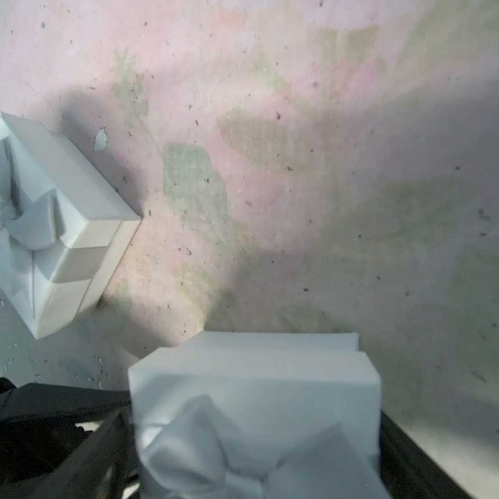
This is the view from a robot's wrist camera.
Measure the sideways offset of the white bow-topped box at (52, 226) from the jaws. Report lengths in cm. 8 cm left.
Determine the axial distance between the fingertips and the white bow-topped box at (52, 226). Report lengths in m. 0.05 m.
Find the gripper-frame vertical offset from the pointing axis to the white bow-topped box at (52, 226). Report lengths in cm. 5 cm up.
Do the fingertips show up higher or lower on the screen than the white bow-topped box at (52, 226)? Lower.
